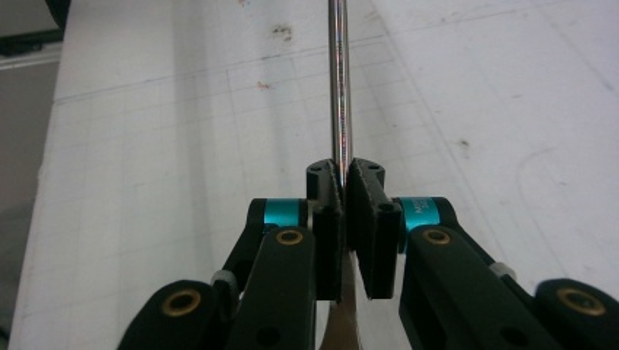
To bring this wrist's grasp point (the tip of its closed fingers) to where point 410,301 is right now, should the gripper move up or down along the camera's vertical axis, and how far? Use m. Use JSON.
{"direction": "down", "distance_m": 0.022}

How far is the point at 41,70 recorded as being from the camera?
110.5 cm

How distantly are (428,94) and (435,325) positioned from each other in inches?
7.26

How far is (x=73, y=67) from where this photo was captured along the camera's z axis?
0.234 metres

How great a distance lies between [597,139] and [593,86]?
45mm

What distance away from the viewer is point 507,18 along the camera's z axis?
0.817ft

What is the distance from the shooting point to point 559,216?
0.174 metres

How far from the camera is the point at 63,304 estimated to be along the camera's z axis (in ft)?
0.521

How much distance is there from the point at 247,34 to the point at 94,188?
6.05 inches

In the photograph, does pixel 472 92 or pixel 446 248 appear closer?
pixel 446 248

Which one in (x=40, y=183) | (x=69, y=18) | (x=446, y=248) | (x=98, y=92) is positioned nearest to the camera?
(x=446, y=248)

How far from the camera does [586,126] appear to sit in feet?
0.659

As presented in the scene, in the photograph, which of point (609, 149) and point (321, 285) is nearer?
point (321, 285)

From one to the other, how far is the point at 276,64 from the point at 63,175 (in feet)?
0.507

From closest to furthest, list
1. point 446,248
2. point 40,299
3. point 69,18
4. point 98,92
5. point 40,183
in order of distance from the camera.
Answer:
1. point 446,248
2. point 40,299
3. point 40,183
4. point 98,92
5. point 69,18

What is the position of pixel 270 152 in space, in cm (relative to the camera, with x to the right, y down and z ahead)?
(-2.4, -1.4, 19.6)

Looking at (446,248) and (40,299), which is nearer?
(446,248)

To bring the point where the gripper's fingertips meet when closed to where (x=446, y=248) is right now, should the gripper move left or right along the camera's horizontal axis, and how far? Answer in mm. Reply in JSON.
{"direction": "right", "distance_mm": 19}

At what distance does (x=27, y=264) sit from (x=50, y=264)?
13 millimetres

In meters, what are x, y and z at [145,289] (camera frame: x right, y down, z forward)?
(-0.084, 0.059, 0.161)

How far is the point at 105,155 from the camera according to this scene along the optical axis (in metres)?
0.198

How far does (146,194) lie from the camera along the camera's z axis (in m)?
0.185

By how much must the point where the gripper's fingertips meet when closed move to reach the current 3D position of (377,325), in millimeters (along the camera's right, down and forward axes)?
(24, 66, 38)

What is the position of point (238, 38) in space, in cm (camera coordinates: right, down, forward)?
(-5.4, -10.5, 24.4)

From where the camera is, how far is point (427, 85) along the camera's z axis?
0.219 meters

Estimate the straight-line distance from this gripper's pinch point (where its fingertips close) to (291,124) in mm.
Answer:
103
